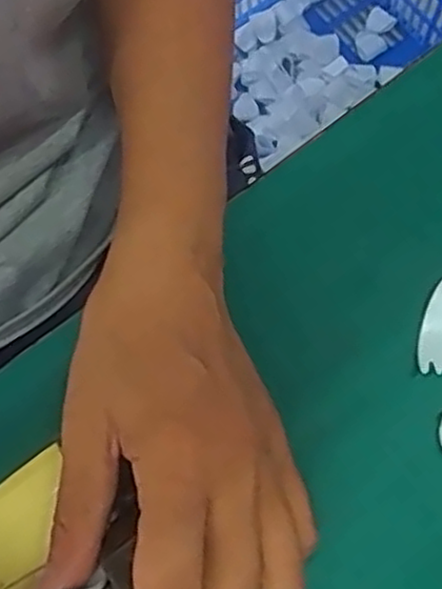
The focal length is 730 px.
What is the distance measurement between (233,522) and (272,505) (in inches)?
0.75

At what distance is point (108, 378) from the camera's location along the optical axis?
0.845ft

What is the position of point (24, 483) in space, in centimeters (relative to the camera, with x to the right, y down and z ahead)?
(-7.9, 7.5, 29.9)

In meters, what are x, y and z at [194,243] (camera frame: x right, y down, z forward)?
(-0.011, -0.020, 0.281)

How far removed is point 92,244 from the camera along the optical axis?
1.394 feet

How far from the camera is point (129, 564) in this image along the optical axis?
9.24 inches

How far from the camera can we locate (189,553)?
0.743ft

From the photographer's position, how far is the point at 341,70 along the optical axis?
1.073 meters

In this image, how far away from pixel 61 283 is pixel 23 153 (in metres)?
0.091

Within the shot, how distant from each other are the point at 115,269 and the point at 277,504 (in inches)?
4.02

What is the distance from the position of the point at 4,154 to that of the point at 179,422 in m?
0.187

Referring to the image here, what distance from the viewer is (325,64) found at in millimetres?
1081

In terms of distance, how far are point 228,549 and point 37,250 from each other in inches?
8.06

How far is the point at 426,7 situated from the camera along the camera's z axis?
1.038 m

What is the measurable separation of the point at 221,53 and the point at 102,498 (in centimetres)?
19.7

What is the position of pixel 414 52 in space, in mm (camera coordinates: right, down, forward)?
(296, -373, 1100)

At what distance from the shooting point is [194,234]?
28.1 cm

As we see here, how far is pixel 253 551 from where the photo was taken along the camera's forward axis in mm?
248
